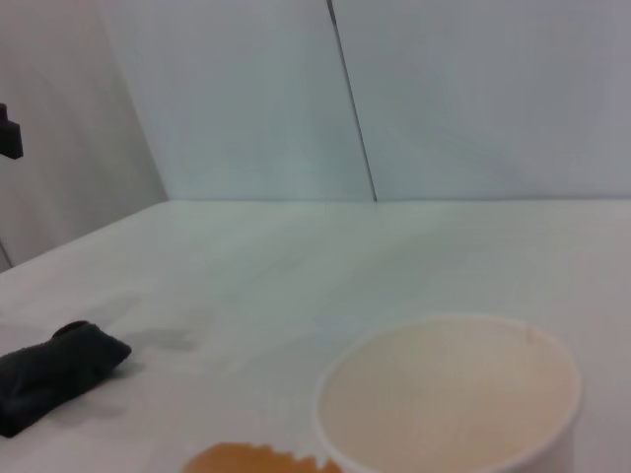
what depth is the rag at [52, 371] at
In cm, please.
37.2
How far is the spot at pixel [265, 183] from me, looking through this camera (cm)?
71.0
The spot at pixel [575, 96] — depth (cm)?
44.1
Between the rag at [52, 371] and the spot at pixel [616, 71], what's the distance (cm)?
42.2
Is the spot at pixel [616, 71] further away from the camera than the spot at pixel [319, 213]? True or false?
false
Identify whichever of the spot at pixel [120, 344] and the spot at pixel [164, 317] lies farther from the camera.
spot at pixel [164, 317]
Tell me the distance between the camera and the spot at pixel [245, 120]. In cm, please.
68.7
